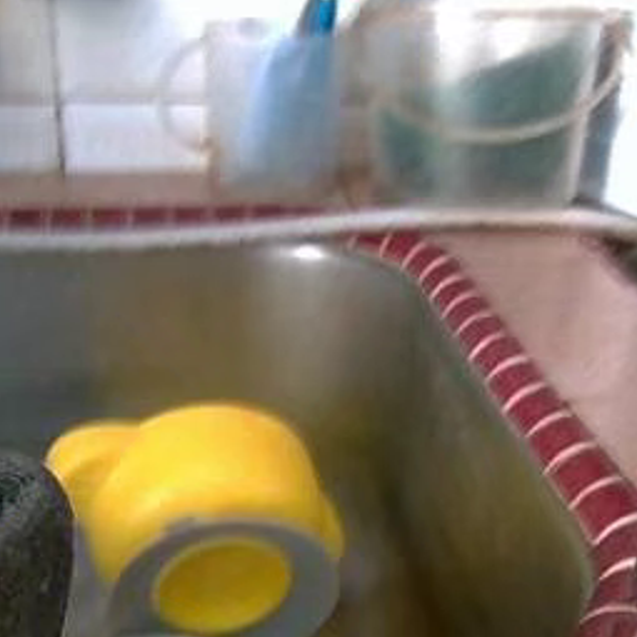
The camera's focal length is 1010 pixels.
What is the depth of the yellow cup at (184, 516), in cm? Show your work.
Physical size ≈ 10.1 cm
Opposite edges: (93, 560), (310, 457)
Size in pixels = √((310 − 93)² + (560 − 457)²) = 240 px
Distance from the camera = focal length × physical size ÷ size in pixels = 1010 × 10.1 ÷ 240 = 42.5 cm
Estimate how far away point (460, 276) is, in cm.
42.6
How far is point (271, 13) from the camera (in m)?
0.514
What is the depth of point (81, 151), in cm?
53.6
